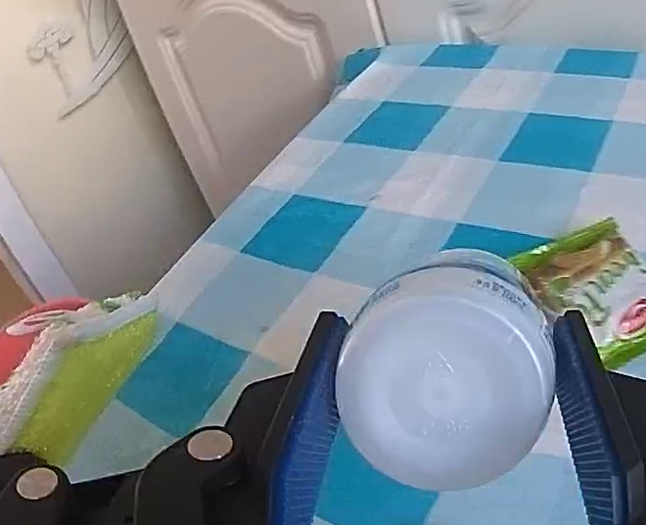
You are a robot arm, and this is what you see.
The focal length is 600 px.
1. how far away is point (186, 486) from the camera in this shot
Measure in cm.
Maybe 7.9 centimeters.
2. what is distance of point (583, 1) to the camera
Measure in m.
Somewhere near 0.388 meters.
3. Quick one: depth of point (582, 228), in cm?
Roughly 25.8 centimeters.
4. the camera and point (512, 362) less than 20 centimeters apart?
Yes.
